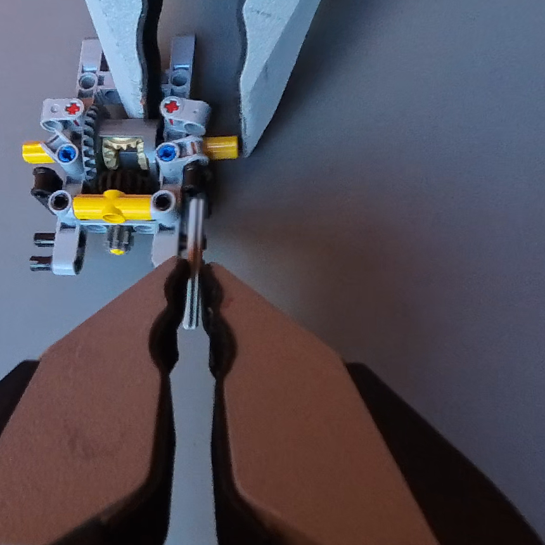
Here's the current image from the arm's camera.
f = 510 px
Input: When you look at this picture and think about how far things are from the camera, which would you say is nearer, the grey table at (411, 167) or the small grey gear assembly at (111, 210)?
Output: It's the small grey gear assembly.
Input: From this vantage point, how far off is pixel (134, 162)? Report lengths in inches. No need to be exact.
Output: Looks like 6 in.
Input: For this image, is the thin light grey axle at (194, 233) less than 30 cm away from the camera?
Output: yes
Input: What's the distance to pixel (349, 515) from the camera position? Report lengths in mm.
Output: Depth: 68 mm.
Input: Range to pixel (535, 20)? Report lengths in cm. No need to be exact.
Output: Around 19 cm.
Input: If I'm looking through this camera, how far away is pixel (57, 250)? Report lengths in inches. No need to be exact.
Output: Somewhere near 6 in.
